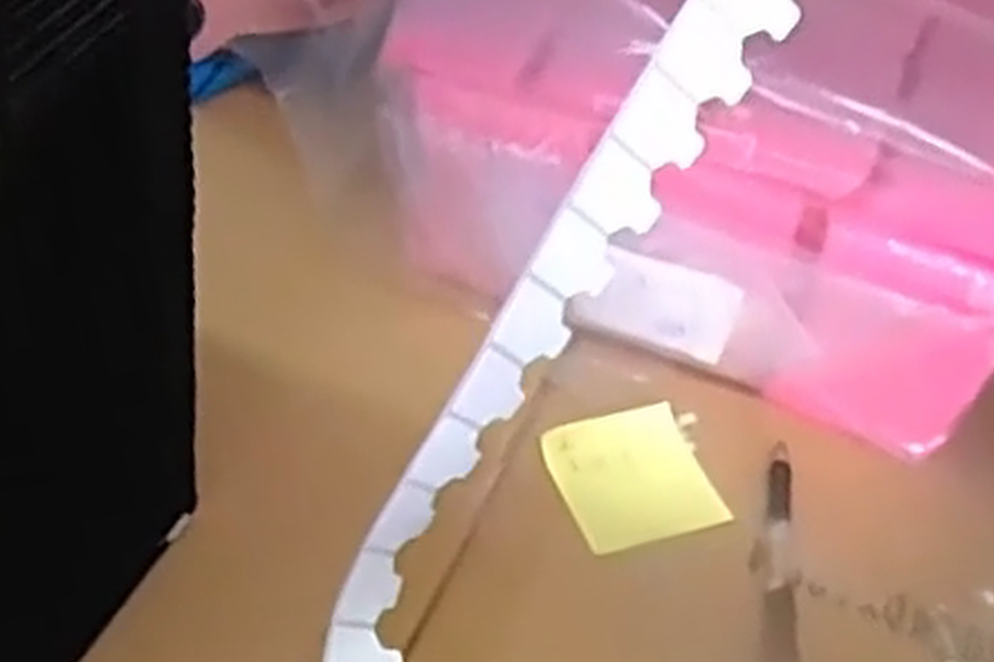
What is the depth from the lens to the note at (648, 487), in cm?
66.2
